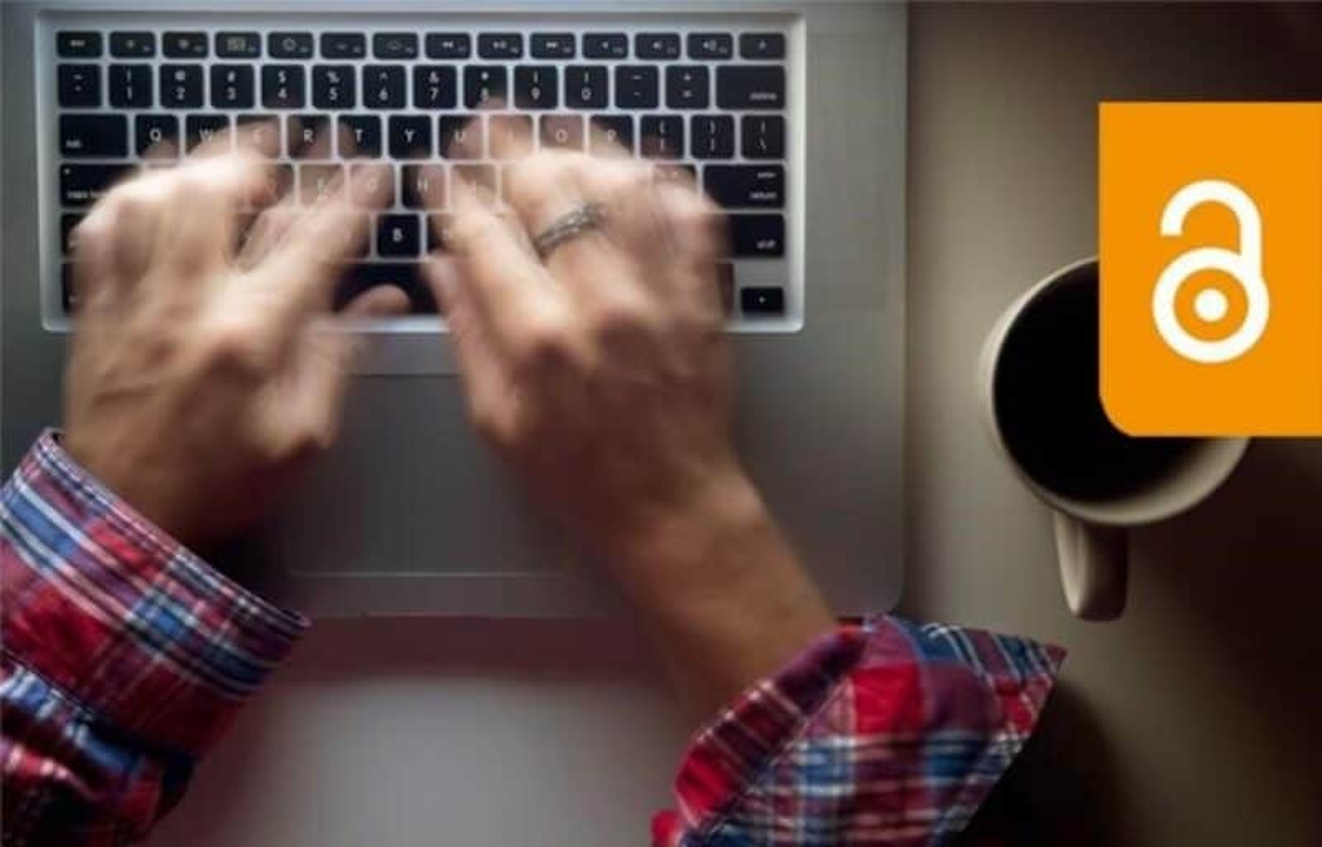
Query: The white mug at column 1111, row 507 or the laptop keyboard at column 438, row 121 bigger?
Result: The laptop keyboard
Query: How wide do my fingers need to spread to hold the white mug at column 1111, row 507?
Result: 78 millimeters
